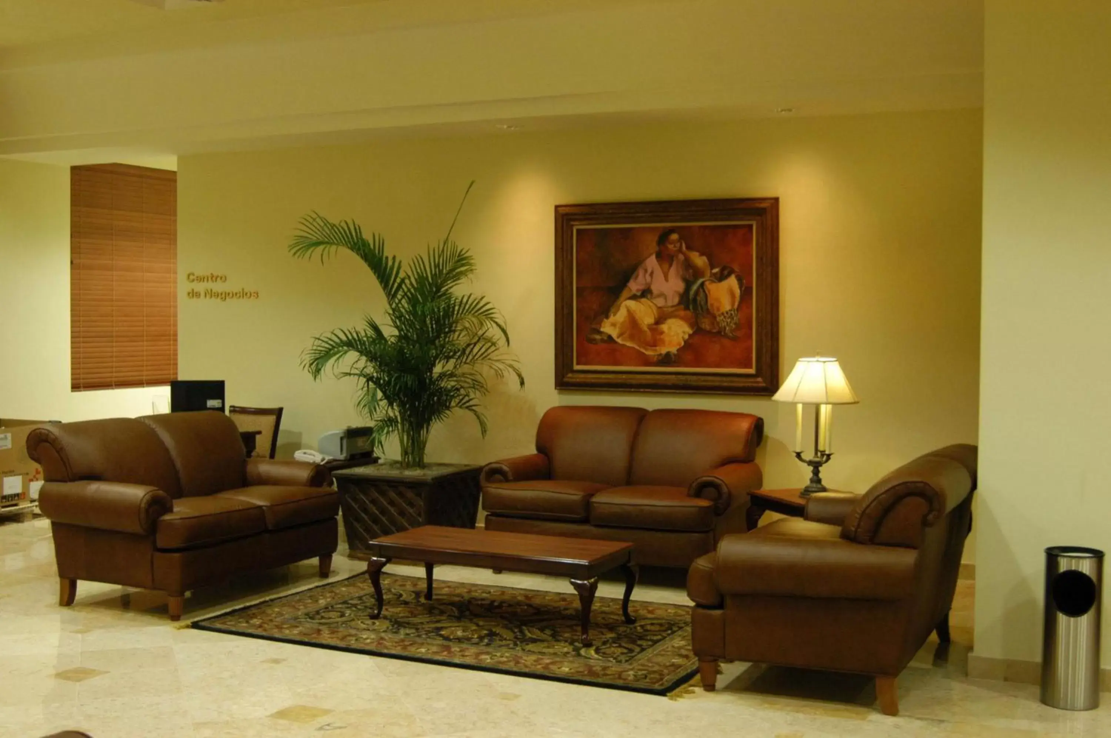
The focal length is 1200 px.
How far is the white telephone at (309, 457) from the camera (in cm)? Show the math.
Edge pixels: (293, 454), (330, 459)
Physical size across the view ≈ 27.6 cm
Size in the image = √((330 − 293)² + (459 − 454)²) = 37 px
Depth = focal length × physical size / size in the image = 1200 × 27.6 / 37 = 895.1 cm
